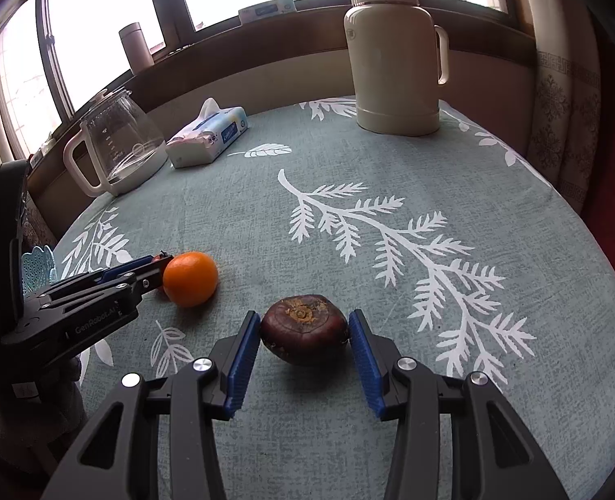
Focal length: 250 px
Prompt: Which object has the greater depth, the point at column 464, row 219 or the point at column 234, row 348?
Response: the point at column 464, row 219

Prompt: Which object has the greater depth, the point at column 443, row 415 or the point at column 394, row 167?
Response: the point at column 394, row 167

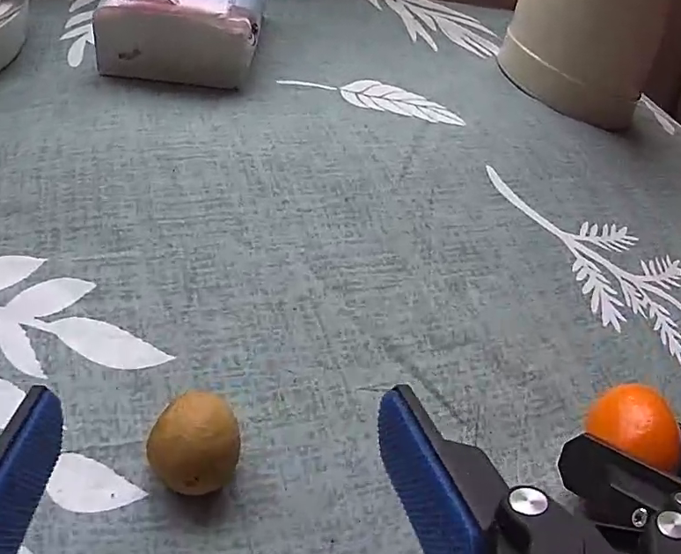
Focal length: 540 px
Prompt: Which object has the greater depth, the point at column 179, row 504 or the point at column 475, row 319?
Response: the point at column 475, row 319

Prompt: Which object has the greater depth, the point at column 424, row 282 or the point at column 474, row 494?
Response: the point at column 424, row 282

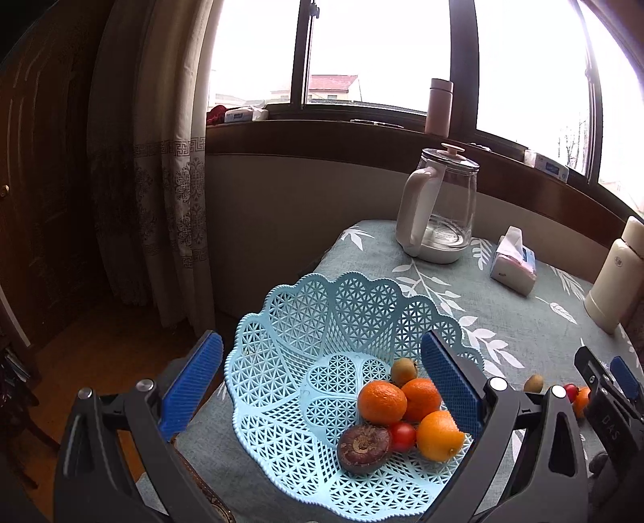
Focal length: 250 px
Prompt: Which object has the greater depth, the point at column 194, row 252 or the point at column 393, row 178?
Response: the point at column 194, row 252

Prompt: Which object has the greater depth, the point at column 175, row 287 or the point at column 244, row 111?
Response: the point at column 175, row 287

